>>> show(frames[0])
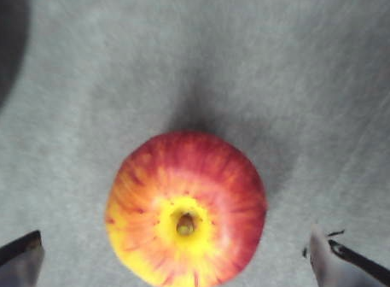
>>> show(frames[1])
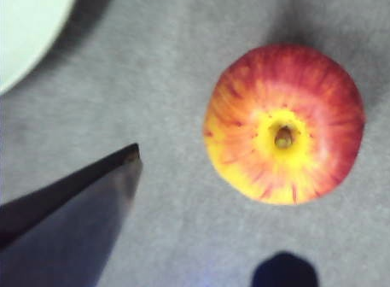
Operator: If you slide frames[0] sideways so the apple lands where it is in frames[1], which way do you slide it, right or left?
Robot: Right.
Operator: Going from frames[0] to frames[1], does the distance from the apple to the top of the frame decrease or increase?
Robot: Decrease.
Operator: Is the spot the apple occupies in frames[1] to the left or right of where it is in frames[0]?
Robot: Right.
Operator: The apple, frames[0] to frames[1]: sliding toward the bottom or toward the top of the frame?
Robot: Toward the top.
